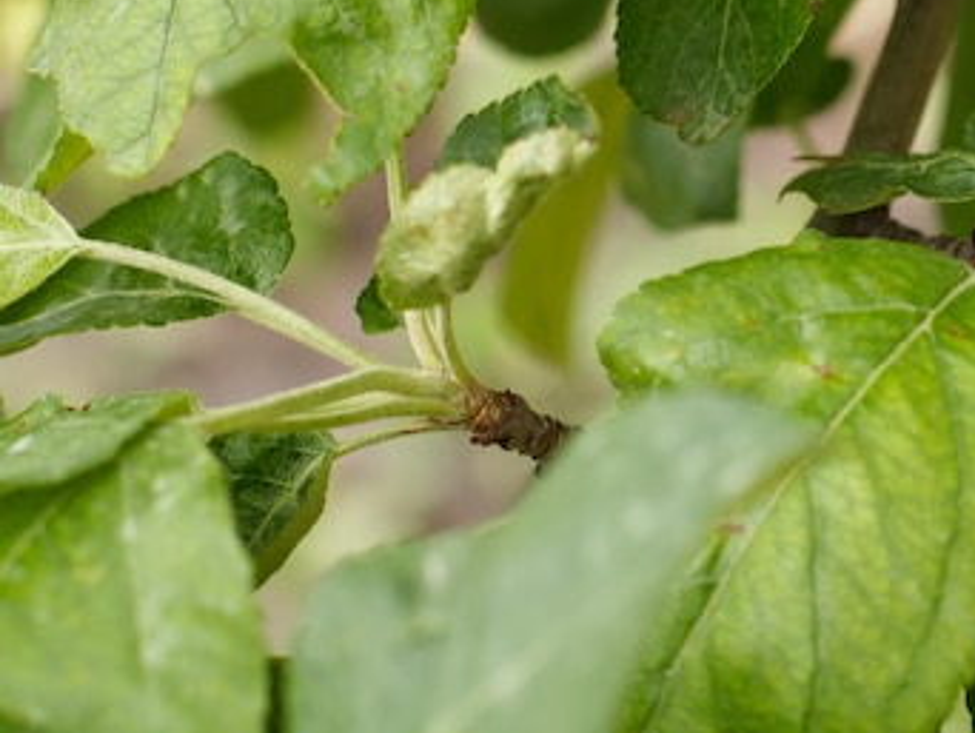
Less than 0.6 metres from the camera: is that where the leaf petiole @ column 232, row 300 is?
Yes
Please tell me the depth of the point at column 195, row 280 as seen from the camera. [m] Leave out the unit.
0.333
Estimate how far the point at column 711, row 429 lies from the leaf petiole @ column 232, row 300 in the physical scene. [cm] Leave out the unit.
9.7
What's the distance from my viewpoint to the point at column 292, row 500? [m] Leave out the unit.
0.318
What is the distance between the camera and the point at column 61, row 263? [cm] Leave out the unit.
33.1
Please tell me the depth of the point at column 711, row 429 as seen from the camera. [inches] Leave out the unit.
9.9
